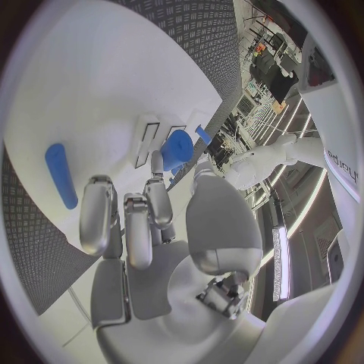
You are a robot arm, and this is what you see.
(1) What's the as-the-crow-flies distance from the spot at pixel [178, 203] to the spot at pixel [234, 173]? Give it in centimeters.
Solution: About 95.2 centimeters apart.
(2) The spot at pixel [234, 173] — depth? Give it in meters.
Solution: Somewhere near 0.317 meters.
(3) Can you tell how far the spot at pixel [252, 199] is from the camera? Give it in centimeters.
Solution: Close to 235.2 centimeters.
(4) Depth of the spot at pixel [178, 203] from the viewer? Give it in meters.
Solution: That's 1.219 meters.
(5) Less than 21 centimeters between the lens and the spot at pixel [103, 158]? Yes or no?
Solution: yes
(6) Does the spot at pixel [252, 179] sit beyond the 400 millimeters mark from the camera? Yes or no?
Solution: no
